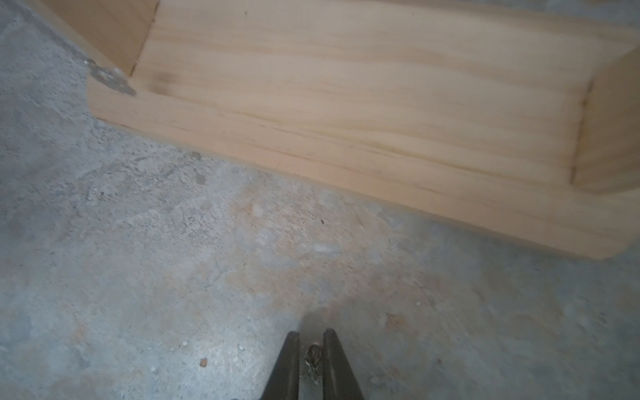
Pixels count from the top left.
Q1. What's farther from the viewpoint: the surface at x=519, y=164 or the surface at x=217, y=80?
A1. the surface at x=217, y=80

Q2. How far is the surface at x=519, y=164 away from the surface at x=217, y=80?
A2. 5.3 inches

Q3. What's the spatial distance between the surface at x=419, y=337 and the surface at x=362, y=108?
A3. 3.7 inches

